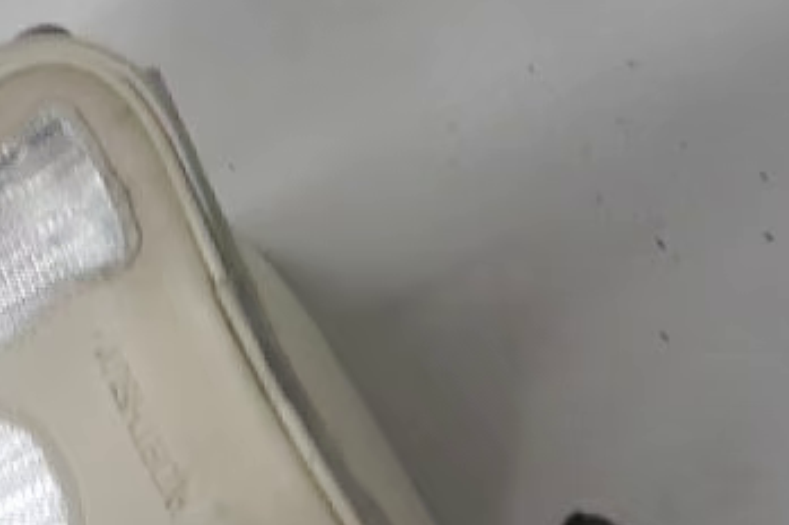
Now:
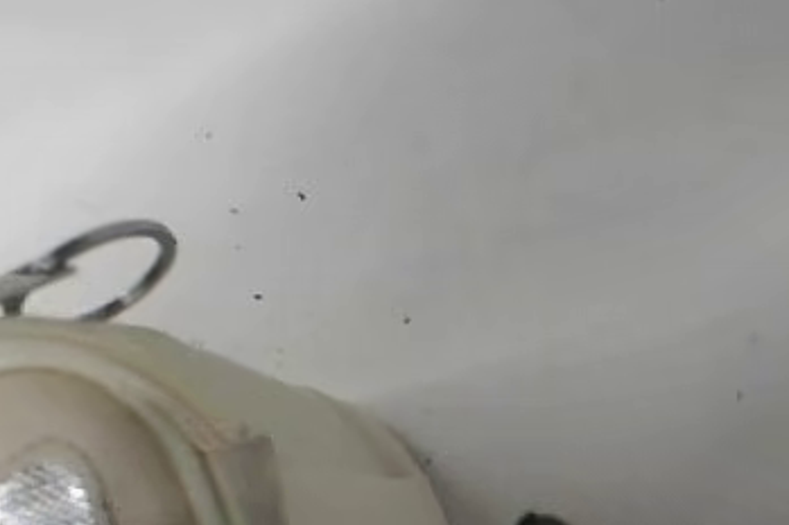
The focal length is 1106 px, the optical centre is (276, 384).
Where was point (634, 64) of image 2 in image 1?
out of view
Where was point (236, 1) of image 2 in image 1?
out of view
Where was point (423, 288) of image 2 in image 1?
[225, 102]
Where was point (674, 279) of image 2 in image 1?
[384, 56]
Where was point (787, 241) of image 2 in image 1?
[446, 17]
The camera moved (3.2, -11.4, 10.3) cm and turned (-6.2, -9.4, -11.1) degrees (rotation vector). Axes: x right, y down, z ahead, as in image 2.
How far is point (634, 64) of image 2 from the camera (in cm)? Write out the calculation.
Same point in image 1: out of view, so can't triangulate
Depth by eye ~ 26.3 cm
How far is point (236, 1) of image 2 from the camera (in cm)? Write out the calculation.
Same point in image 1: out of view, so can't triangulate
Depth by eye ~ 30.4 cm
